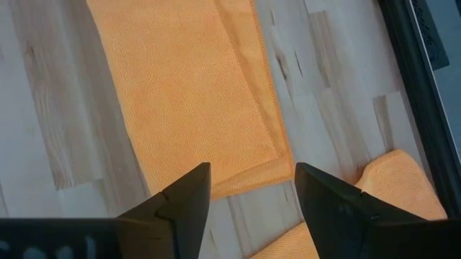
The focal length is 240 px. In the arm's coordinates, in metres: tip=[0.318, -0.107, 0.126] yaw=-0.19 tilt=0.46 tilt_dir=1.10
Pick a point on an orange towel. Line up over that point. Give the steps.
Orange towel: at (394, 180)
Spot straight below the gripper: (223, 159)
Gap right in the picture ≈ 0.196 m
Gap up in the picture ≈ -0.024 m
Picture right, in the arm's axes = (cos(yaw), sin(yaw)) = (cos(-0.19), sin(-0.19)) = (0.982, -0.189)
Picture up, in the arm's axes = (-sin(yaw), cos(yaw)) = (0.189, 0.982)
Move = gap right * picture right + gap up * picture up = 0.196 * (0.982, -0.189) + (-0.024) * (0.189, 0.982) = (0.188, -0.061) m
New position = tip + move = (0.318, -0.107) + (0.188, -0.061) = (0.506, -0.168) m
Length of the move = sqrt(0.188^2 + (-0.061)^2) = 0.198 m
Lined up already (within 0.02 m)? 0.198 >= 0.02, so no
